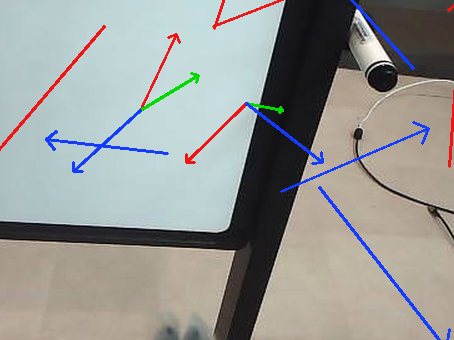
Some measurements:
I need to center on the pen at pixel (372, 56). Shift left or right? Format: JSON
{"estimate": "right"}

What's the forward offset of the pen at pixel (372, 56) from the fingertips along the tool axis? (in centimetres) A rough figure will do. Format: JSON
{"estimate_cm": 21}

